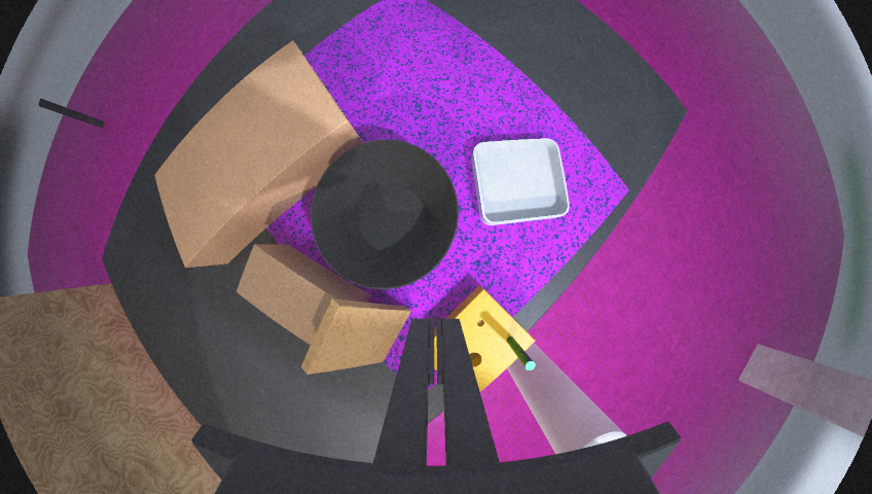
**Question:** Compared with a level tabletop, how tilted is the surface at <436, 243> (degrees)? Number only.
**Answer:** 63

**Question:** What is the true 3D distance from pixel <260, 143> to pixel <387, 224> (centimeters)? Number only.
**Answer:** 14

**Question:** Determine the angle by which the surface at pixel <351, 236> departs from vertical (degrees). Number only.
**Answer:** 31

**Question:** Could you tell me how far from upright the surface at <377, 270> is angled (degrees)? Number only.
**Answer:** 28

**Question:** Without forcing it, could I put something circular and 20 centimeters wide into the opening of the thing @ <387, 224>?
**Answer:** no

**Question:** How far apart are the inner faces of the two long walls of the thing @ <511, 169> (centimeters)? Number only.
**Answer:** 7

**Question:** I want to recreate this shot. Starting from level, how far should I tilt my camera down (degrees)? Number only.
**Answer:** 90

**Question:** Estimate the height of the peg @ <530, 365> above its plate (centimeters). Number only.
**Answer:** 6

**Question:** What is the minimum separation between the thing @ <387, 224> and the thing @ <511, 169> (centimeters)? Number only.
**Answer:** 3

